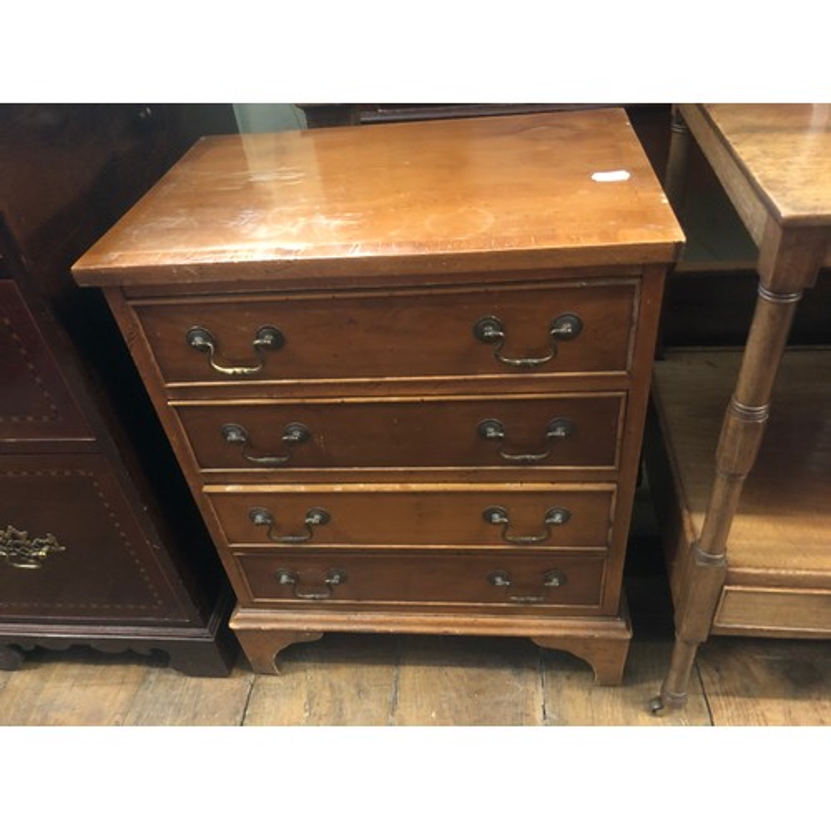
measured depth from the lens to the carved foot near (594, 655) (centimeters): 108.1
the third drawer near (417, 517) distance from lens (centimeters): 98.5
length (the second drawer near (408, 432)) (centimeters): 40.0
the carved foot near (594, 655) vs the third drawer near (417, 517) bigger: third drawer
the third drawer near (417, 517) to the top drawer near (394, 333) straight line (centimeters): 22.1
